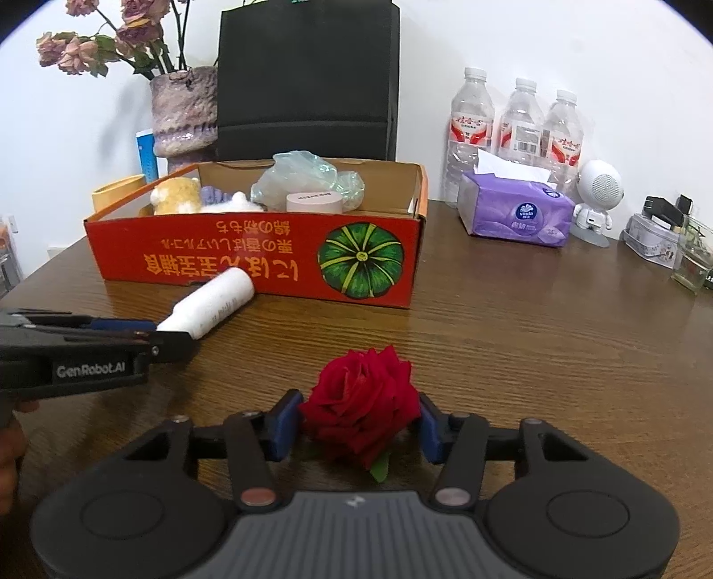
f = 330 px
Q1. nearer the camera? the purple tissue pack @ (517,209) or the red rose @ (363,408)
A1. The red rose.

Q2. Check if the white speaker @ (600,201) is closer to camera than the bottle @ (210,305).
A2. No.

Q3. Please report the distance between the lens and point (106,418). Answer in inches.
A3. 6 inches.

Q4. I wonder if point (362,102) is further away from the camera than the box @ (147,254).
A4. Yes.

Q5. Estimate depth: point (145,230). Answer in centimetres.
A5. 24 centimetres.

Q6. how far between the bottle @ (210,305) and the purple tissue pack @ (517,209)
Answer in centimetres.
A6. 34 centimetres.

